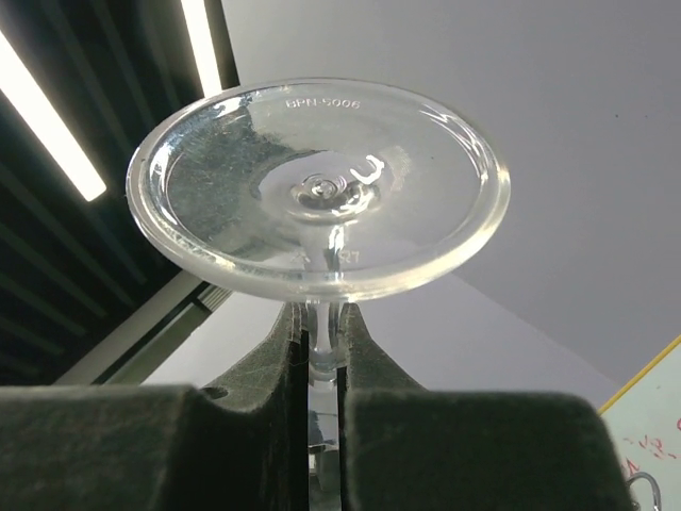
Operator: Quick sanity check: the surface at (552, 204) more than 0.4 meters out from the camera? (Y/N)
Robot: Y
Operator: Quick sanity check: the surface at (13, 377) more than 1 meter out from the camera? (Y/N)
Robot: Y
Operator: Quick sanity check: the surface at (130, 369) more than 5 meters out from the camera? (Y/N)
Robot: N
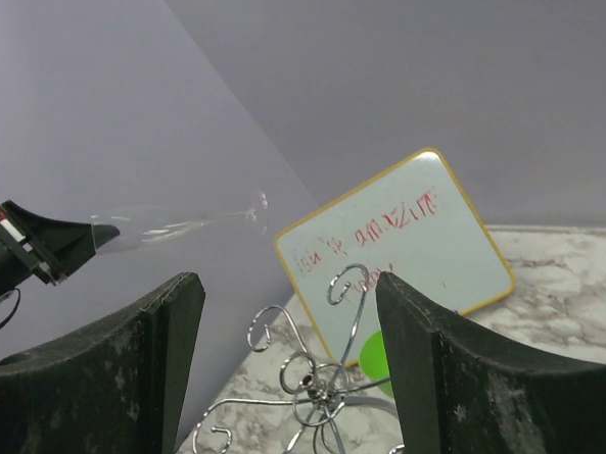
Operator: Quick sanity check: the surface at (266, 417) more than 0.32 meters out from the camera? (Y/N)
Robot: Y
Operator: Quick sanity check: the surface at (534, 335) more than 0.4 meters out from the camera? (Y/N)
Robot: Y
Operator: Quick sanity check: the surface at (375, 145) more than 2 meters out from the camera? (Y/N)
Robot: N
